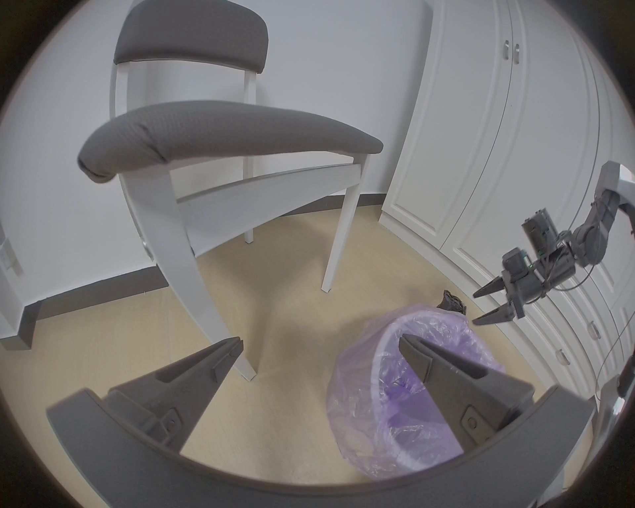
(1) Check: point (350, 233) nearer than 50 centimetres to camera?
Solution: no
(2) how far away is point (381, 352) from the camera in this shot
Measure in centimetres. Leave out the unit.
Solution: 18
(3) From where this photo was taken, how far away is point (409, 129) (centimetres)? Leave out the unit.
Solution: 65
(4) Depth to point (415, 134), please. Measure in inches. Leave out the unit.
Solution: 25
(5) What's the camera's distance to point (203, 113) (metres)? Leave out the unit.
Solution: 0.05
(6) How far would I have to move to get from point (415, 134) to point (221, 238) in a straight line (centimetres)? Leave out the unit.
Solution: 93
